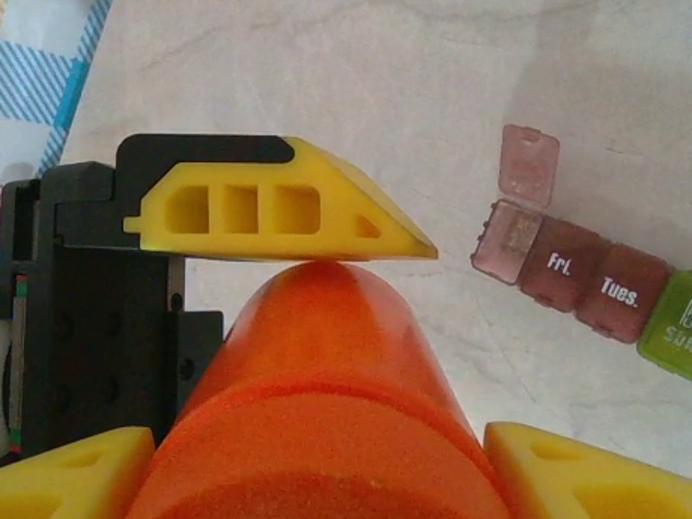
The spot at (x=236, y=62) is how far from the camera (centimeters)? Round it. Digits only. 46
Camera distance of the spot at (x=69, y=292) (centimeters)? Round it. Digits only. 14
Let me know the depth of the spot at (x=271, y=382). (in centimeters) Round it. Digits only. 8
